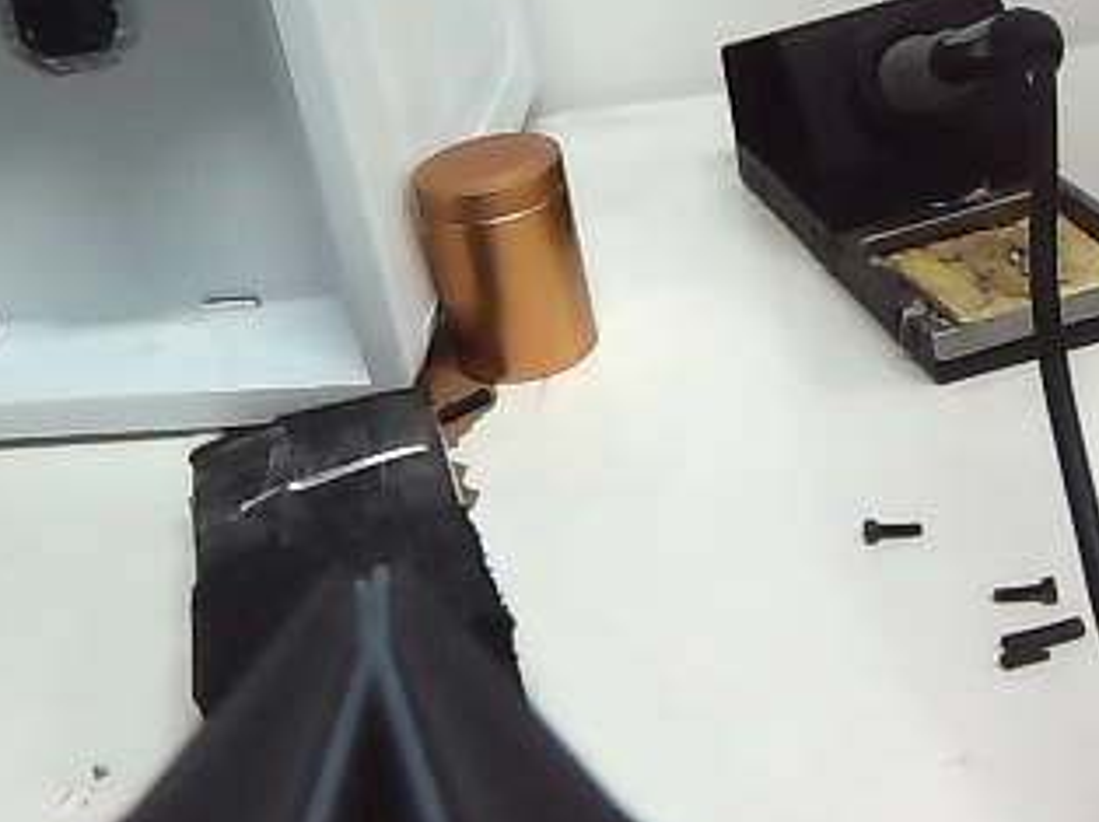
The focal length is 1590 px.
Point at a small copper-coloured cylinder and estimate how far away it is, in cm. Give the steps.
Location: (498, 225)
Edges: (479, 137), (527, 377)
Size in pixels = sqrt((527 - 479)^2 + (377 - 137)^2) = 245 px
Real size: about 7.4 cm
Depth = focal length * real size / size in pixels = 1590 * 7.4 / 245 = 48.0 cm
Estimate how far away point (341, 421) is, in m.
0.443
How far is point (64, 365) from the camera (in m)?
0.522
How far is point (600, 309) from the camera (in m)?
0.507
